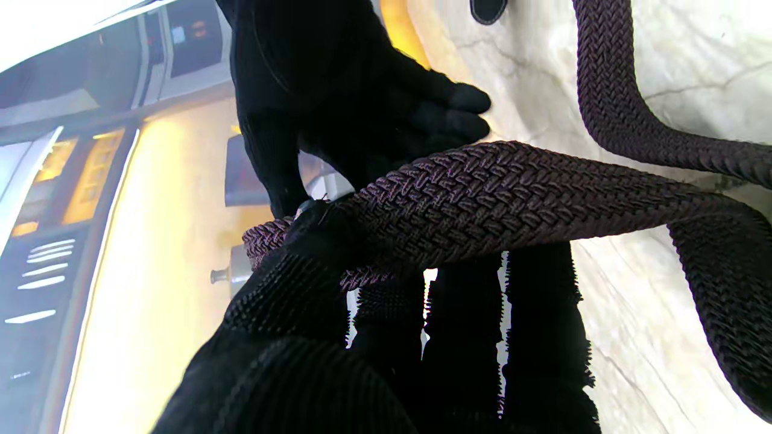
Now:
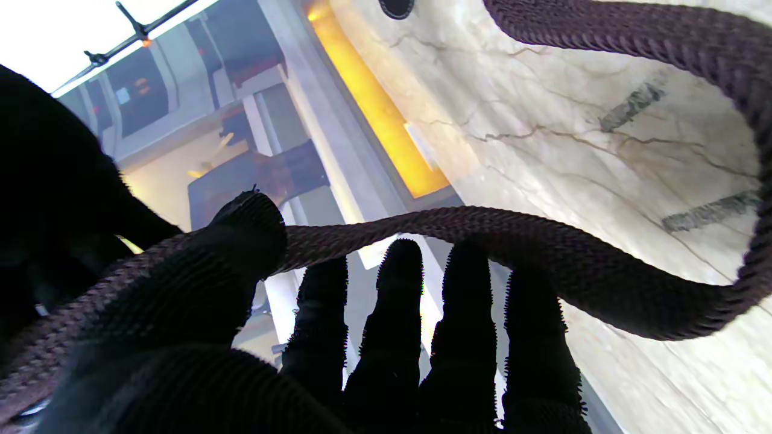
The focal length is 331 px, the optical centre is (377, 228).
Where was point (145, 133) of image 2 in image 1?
[195, 77]
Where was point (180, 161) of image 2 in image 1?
[225, 113]
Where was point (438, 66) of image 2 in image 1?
[513, 80]
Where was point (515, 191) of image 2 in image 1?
hidden
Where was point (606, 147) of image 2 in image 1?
hidden
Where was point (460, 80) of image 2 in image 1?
[533, 101]
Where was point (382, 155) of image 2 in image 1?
hidden
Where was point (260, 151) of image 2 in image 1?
hidden
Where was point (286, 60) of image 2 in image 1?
hidden
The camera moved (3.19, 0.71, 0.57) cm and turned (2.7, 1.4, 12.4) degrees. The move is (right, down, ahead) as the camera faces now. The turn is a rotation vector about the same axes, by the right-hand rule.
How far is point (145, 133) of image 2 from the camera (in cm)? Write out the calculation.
Same point in image 1: (195, 77)
Lens distortion: small
Without the rotation = (195, 77) rotated by (-2.7, -1.4, -12.4) degrees = (161, 136)
Shift in x = 161 − 145 = 16 px
Pixels from centre = 161 − 377 = -216 px
Depth = (focal length × move right − pixels from centre × move ahead) ÷ shift = (331 × 3.19 − (-216) × 0.57) ÷ 16 = (1055.89 − (-123.12)) ÷ 16 = 1179.01 ÷ 16 = 73.7 cm
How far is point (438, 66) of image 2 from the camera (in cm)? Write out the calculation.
Same point in image 1: (513, 80)
Lens distortion: small
Without the rotation = (513, 80) rotated by (-2.7, -1.4, -12.4) degrees = (469, 75)
Shift in x = 469 − 438 = 31 px
Pixels from centre = 469 − 377 = 92 px
Depth = (focal length × move right − pixels from centre × move ahead) ÷ shift = (331 × 3.19 − 92 × 0.57) ÷ 31 = (1055.89 − 52.44) ÷ 31 = 1003.45 ÷ 31 = 32.4 cm
